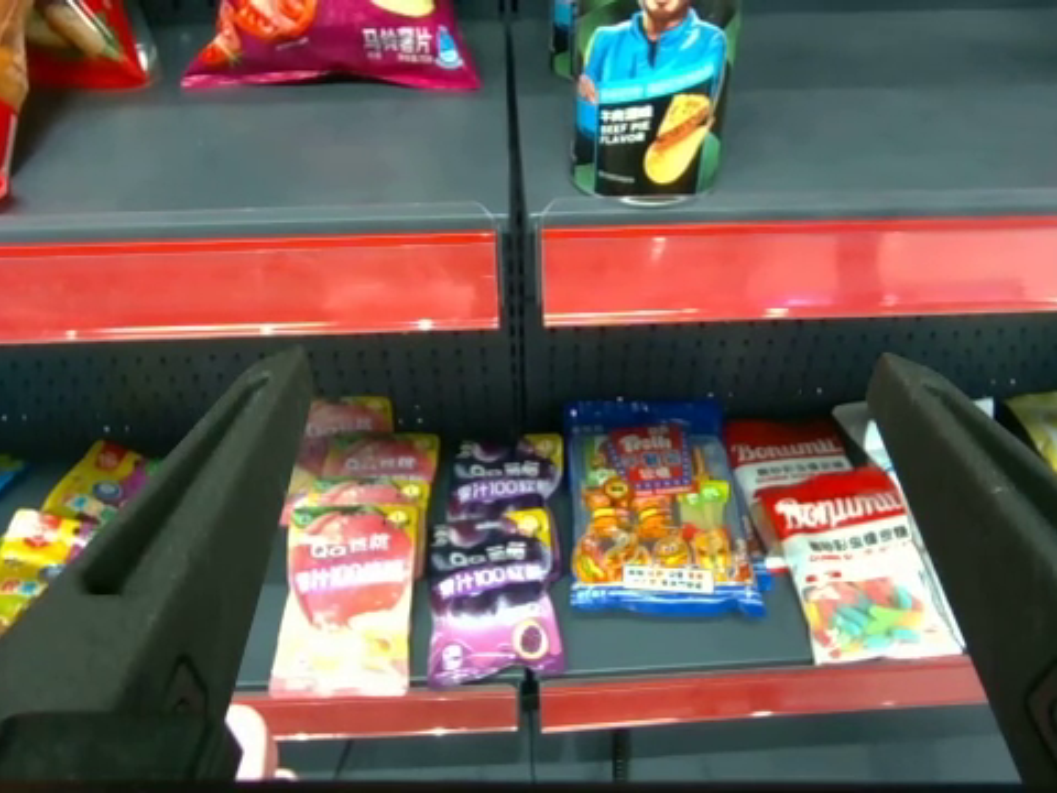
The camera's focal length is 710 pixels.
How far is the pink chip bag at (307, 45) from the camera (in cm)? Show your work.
Physical size ≈ 14.7 cm
Edge pixels: (208, 45), (463, 45)
Size in pixels = 463 − 208 = 255 px
Depth = focal length × physical size ÷ size in pixels = 710 × 14.7 ÷ 255 = 40.9 cm
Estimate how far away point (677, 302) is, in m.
0.30
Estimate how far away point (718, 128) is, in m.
0.29
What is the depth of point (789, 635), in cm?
60.5
